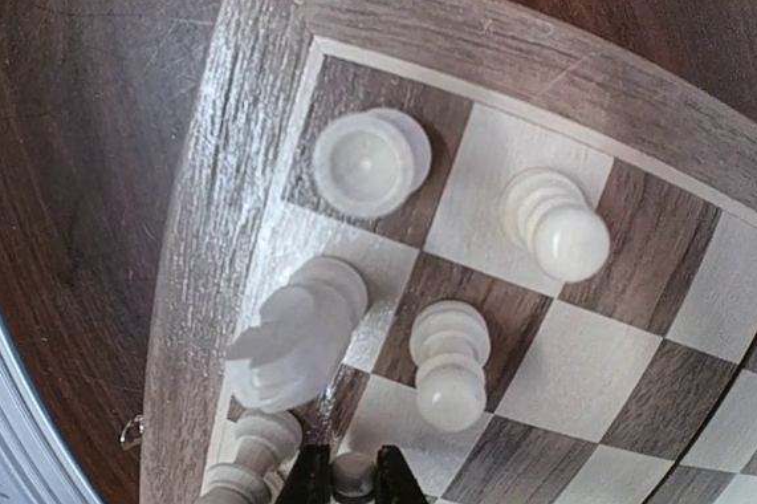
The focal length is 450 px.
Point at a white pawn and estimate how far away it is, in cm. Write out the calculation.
Position in the image: (450, 336)
Endpoints: (416, 366), (483, 366)
Apparent span = 483 - 416 = 67 px
Real span ~ 1.1 cm
Depth = focal length * real span / apparent span = 450 * 1.1 / 67 = 7.4 cm
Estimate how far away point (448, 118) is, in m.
0.08
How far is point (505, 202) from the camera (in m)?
0.08
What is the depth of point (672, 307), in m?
0.08
